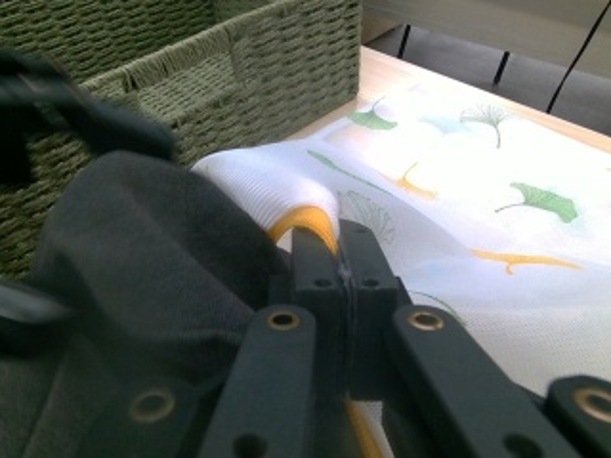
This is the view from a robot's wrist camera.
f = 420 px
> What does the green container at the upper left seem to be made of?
It seems to be made of woven cord or a similar fibre.
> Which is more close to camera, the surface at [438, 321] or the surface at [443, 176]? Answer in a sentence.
The surface at [438, 321] and the surface at [443, 176] differ in depth, and the closer of them is the surface at [438, 321].
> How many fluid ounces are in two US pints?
32 US fluid ounces
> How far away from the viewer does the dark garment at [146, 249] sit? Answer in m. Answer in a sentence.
From the viewpoint of this photo, the dark garment at [146, 249] is 0.093 metres away.
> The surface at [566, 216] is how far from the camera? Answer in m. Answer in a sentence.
Seen from the camera, the surface at [566, 216] lies at a depth of 0.318 metres.
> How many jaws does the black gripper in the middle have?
Two jaws
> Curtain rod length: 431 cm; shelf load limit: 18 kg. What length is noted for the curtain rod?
The curtain rod's length is noted as 431 cm.
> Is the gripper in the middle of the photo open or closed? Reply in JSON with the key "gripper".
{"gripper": "closed"}
